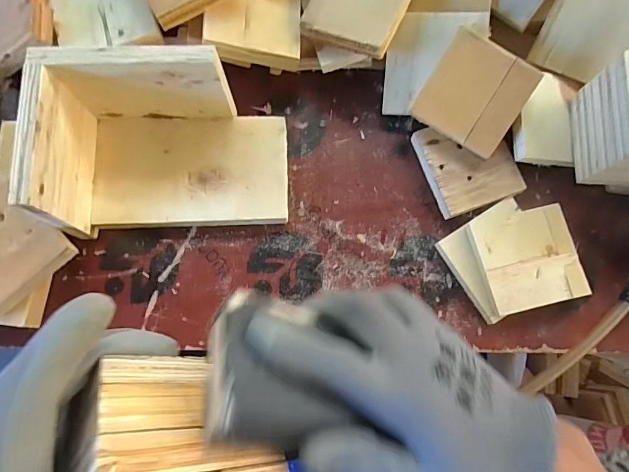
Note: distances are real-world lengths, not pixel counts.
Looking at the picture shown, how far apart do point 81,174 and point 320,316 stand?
0.26 metres

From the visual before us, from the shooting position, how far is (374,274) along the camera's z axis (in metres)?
0.38

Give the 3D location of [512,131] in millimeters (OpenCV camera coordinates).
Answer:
(189, -98, 387)

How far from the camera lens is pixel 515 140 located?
1.263 feet

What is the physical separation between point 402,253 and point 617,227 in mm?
222

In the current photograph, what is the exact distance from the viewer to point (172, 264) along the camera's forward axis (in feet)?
1.25

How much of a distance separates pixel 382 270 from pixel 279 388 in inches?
8.29

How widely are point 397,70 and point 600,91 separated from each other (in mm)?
181

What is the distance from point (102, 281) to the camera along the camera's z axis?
0.38 meters

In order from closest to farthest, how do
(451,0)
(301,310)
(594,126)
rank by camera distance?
(301,310)
(594,126)
(451,0)

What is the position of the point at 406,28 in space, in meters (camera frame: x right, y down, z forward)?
(0.087, -0.193, 0.394)

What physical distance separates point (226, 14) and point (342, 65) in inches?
4.45

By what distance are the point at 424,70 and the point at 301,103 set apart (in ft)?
0.41

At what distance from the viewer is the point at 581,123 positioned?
38.2 centimetres

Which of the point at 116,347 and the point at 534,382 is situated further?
the point at 534,382

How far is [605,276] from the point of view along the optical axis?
0.38m

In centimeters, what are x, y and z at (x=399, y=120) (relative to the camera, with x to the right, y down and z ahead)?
(8.8, -11.6, 42.2)

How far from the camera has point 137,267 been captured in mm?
381

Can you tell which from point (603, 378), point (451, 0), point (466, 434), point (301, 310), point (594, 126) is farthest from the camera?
point (603, 378)

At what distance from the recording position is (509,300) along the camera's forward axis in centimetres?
35.7

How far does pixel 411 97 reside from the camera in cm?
40.0

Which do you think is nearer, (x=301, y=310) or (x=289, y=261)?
(x=301, y=310)

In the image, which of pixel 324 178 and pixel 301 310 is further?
pixel 324 178
